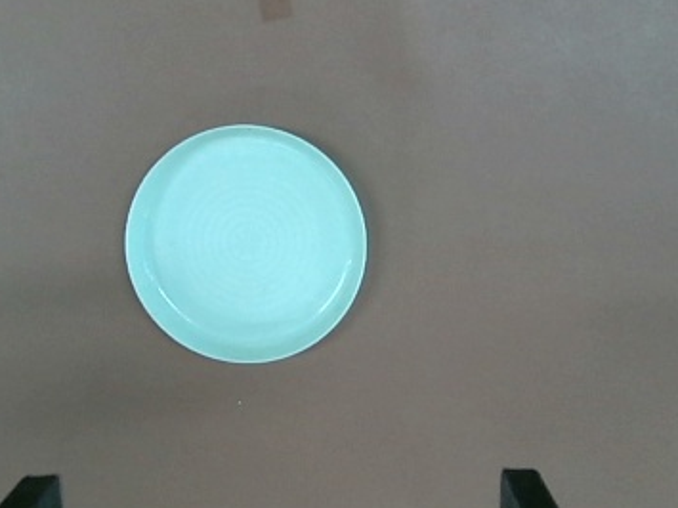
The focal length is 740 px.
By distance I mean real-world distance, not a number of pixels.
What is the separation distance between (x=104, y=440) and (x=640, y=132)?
0.490 m

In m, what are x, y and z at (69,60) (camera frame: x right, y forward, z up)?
(-0.205, 0.553, 0.148)

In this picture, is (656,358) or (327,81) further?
(656,358)

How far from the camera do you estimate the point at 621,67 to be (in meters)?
0.556

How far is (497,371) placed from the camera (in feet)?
1.972

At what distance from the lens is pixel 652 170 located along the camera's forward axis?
570 mm

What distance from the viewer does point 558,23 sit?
55.1cm

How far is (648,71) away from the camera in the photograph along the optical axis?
1.826 feet

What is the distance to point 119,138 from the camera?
565 millimetres

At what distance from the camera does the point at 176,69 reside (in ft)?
1.824

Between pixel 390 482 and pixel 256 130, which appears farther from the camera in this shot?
pixel 390 482

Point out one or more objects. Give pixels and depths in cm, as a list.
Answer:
- pale green plate (249, 245): 57.9 cm

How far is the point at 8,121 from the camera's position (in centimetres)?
56.1

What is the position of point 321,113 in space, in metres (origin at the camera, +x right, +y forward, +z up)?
(-0.013, 0.563, 0.108)

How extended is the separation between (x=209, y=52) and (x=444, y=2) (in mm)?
182

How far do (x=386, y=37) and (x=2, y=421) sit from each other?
1.422ft

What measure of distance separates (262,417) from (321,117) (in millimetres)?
245
